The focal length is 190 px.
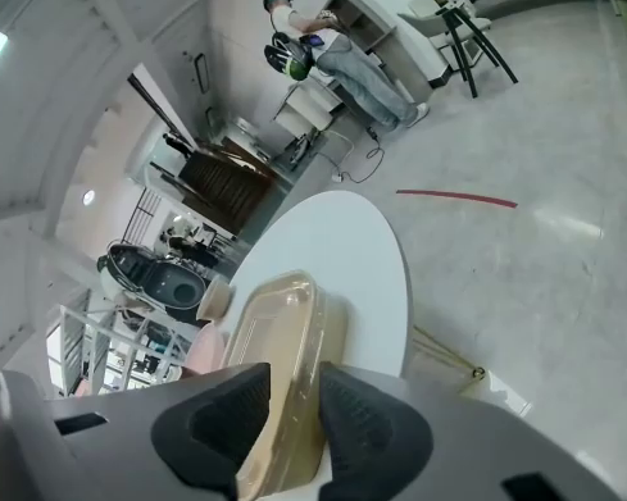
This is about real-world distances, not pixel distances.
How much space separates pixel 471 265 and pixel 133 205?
31.390 ft

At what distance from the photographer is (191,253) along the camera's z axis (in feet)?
14.832

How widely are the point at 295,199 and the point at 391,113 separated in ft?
4.759

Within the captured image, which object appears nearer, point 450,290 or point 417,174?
point 450,290

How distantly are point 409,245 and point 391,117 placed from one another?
62.51 inches

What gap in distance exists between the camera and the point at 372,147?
1997 millimetres

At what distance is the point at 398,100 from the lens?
1573 mm

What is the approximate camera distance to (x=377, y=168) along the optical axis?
1698 millimetres

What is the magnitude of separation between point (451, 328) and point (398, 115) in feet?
6.520

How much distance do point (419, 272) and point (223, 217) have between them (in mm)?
4590

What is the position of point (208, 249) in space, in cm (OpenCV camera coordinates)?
(-271.1, -6.8, 460.5)

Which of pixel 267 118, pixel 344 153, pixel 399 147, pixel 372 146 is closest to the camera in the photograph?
pixel 399 147

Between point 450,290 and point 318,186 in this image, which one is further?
point 318,186

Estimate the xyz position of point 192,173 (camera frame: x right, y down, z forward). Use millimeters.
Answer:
(-4323, -2913, 6147)

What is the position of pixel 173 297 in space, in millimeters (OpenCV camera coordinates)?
(-1057, 347, 1227)

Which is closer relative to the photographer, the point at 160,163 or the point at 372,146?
the point at 372,146

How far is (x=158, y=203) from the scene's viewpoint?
20.827 feet

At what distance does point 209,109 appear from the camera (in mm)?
4535

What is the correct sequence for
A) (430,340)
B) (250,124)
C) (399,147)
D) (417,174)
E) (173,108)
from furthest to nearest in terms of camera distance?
(250,124), (173,108), (399,147), (417,174), (430,340)

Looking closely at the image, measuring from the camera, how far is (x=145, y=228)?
20.840 ft

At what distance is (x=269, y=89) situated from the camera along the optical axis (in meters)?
3.358

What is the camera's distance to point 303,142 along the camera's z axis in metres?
3.103

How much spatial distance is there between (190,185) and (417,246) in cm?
735.2
